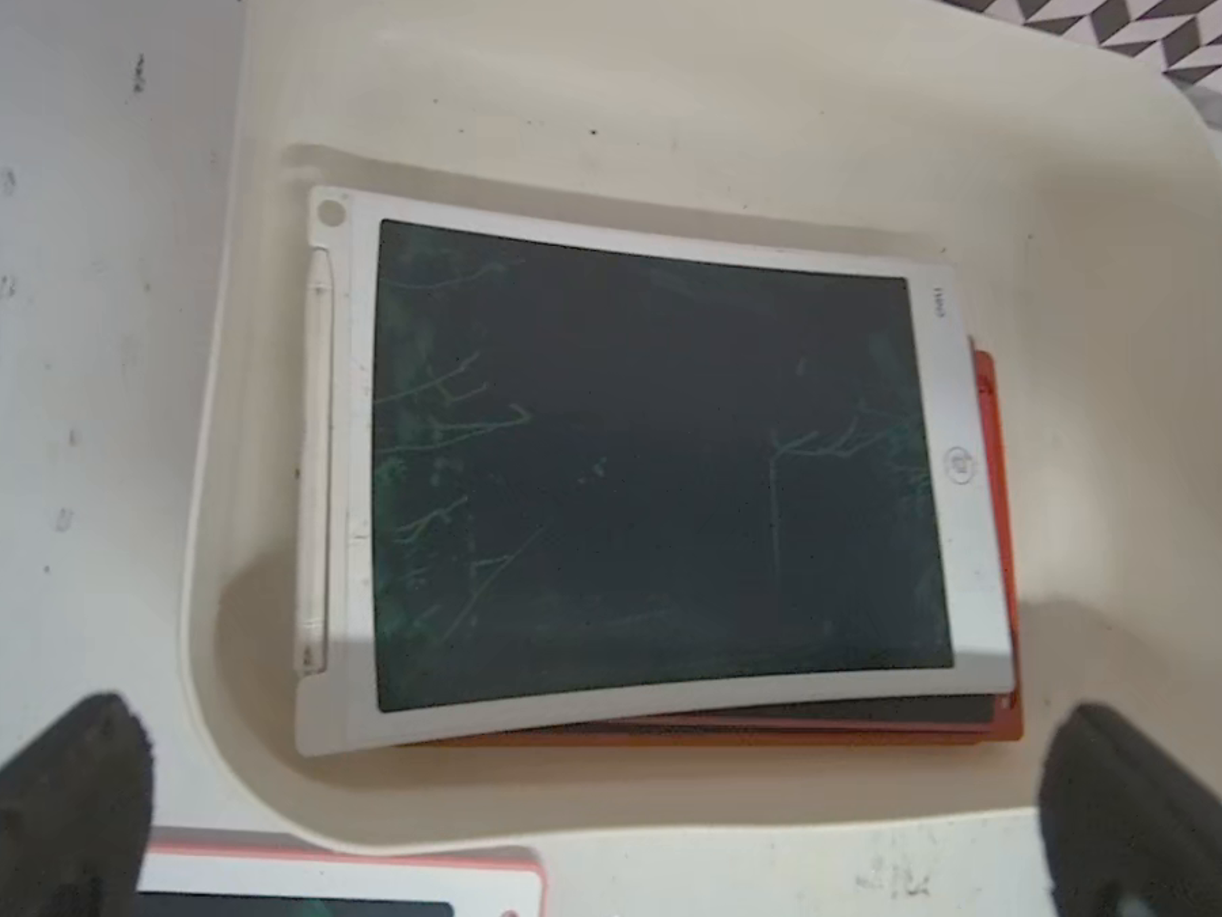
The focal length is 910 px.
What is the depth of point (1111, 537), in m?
0.380
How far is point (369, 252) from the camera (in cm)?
31.5
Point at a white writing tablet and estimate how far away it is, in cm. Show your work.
Position in the image: (655, 466)
Edges: (656, 222), (656, 734)
Size in the image = 734 - 222 = 512 px
Physical size ~ 17.4 cm
Distance = focal length * physical size / size in the image = 910 * 17.4 / 512 = 30.9 cm
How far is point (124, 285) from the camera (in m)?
0.299
